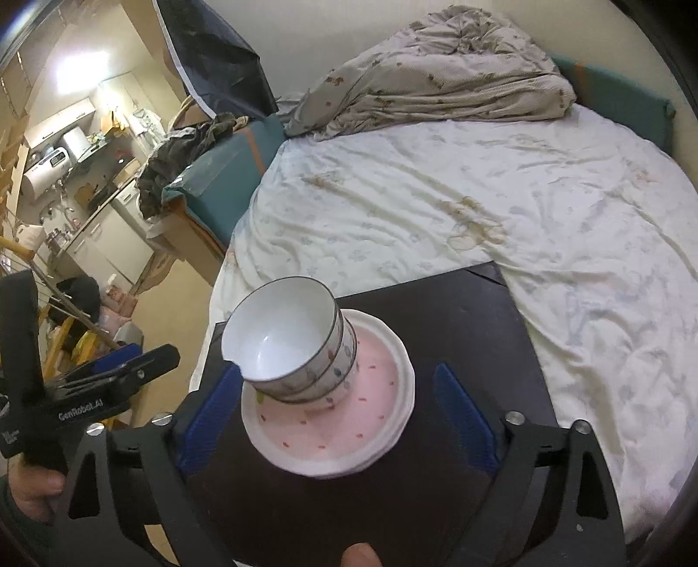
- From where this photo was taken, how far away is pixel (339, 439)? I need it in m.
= 0.248
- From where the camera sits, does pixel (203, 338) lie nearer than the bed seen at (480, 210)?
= no
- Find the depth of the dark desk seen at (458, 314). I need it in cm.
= 31.5
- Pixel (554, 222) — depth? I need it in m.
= 0.316
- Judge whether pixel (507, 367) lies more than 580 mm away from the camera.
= no
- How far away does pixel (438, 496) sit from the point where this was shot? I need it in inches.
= 7.5
